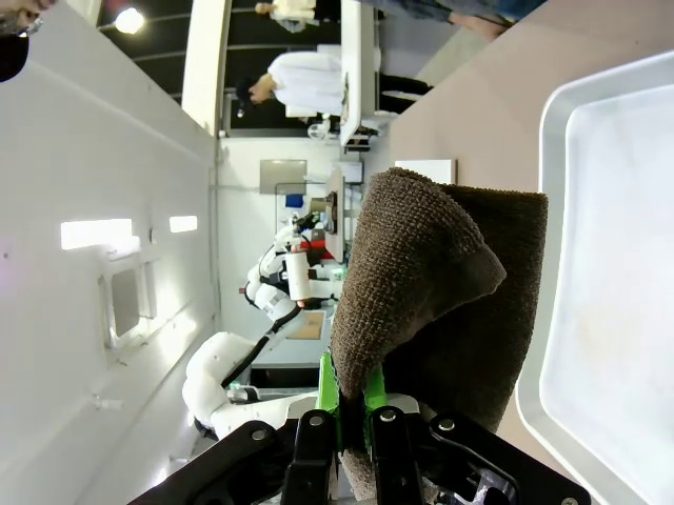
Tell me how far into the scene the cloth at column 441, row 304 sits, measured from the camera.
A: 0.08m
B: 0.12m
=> B
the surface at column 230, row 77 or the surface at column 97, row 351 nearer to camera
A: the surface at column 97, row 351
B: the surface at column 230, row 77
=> A
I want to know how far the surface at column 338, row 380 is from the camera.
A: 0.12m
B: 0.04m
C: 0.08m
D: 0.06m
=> A
